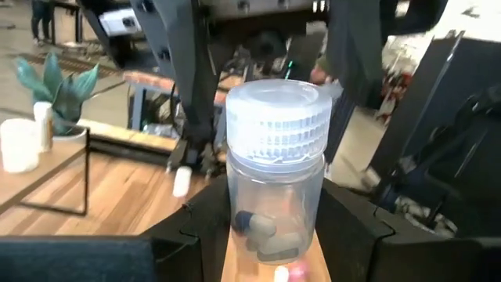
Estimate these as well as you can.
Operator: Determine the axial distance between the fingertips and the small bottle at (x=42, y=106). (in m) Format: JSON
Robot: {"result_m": 0.253}
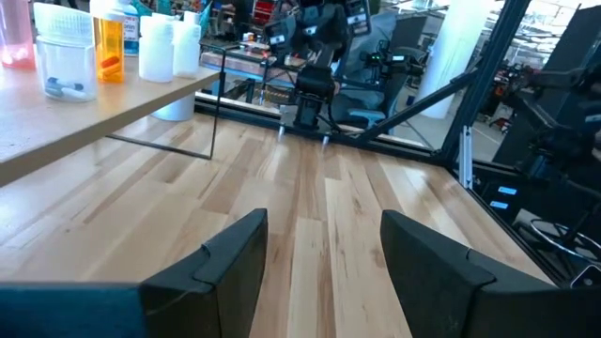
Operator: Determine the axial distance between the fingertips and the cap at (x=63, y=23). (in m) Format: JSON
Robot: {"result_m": 0.130}
